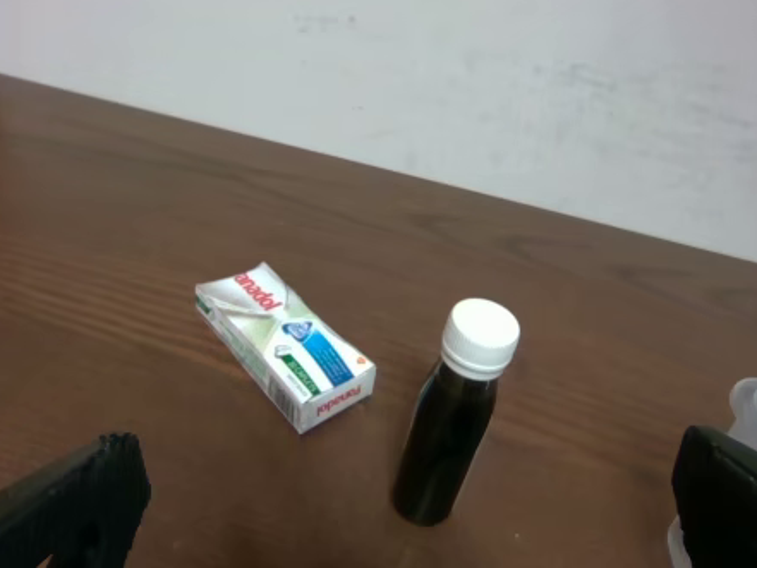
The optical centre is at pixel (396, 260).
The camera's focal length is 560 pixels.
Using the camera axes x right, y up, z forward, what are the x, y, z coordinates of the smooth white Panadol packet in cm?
(-4.5, -5.8, 29.5)
